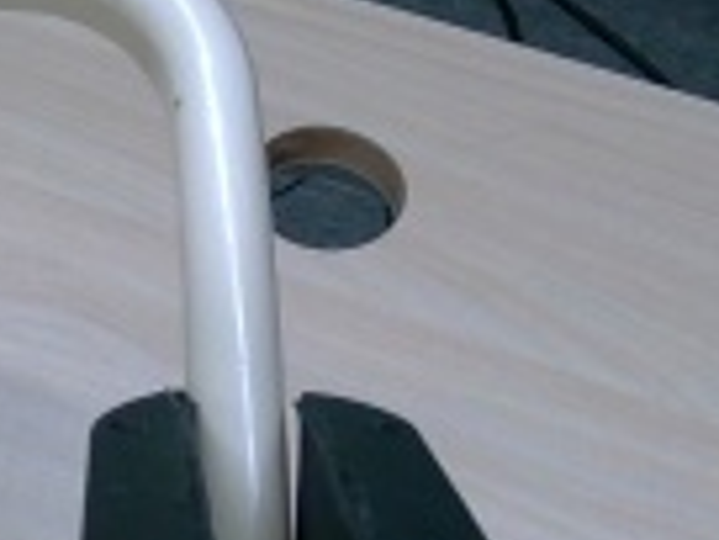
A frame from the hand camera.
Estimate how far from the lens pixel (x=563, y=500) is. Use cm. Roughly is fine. 32 cm
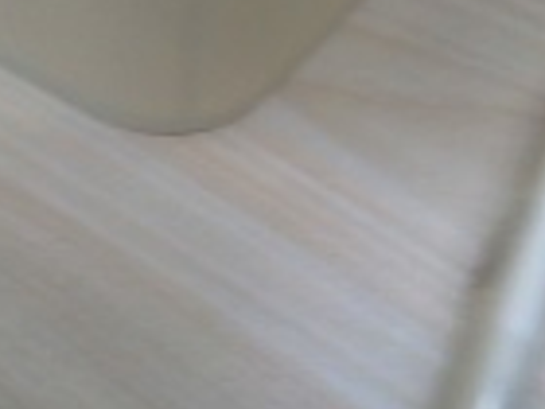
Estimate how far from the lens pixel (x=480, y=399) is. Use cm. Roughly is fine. 15 cm
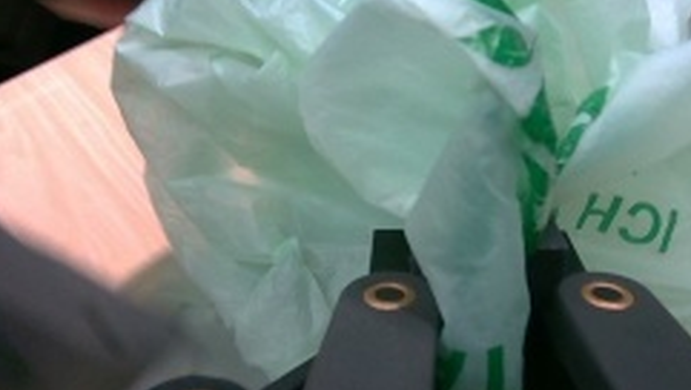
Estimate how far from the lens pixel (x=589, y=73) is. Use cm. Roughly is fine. 13 cm
